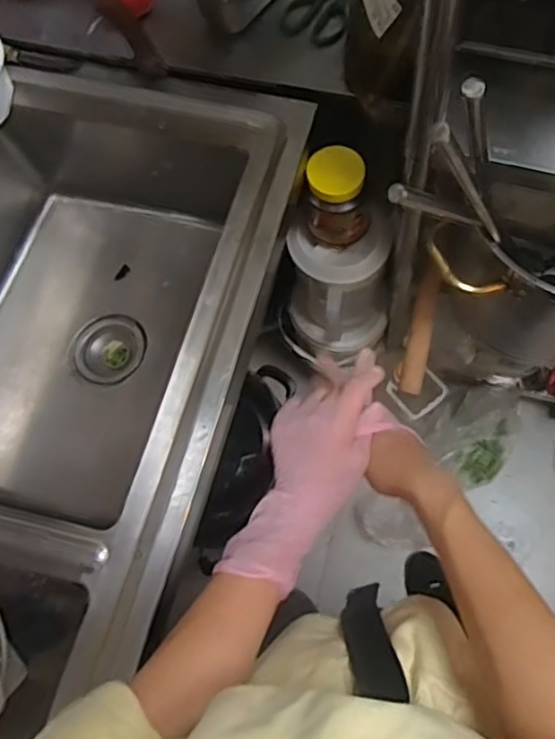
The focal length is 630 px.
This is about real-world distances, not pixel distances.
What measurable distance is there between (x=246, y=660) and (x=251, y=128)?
62.6cm

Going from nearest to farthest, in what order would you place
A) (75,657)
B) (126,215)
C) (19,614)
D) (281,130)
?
(75,657) → (281,130) → (19,614) → (126,215)

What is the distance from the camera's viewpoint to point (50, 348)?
3.582 feet

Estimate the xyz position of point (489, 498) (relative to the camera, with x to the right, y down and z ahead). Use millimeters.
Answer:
(465, 276, 1369)

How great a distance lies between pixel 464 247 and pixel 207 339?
35.6 cm

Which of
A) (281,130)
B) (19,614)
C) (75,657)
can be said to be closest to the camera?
(75,657)

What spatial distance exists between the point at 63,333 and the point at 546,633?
908mm

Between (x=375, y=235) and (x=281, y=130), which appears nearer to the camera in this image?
(x=281, y=130)

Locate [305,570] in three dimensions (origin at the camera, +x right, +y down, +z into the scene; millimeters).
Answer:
(68, 413, 1399)

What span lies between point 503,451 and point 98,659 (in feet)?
3.218

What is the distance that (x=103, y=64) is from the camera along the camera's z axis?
2.935ft

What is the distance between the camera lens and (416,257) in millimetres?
905

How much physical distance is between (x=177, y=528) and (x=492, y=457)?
898 mm

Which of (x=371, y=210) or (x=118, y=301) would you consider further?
(x=118, y=301)

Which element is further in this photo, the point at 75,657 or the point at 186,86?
the point at 186,86

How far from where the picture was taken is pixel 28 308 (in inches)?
42.48

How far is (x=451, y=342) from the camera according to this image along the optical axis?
1.188 meters

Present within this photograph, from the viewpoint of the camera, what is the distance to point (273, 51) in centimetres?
85.8

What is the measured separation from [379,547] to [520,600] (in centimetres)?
101.0

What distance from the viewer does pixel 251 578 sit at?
48.4 cm

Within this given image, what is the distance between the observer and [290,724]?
1.105 feet

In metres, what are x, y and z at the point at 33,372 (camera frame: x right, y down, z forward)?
(-0.375, -0.004, 1.072)

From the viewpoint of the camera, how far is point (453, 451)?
1312 mm
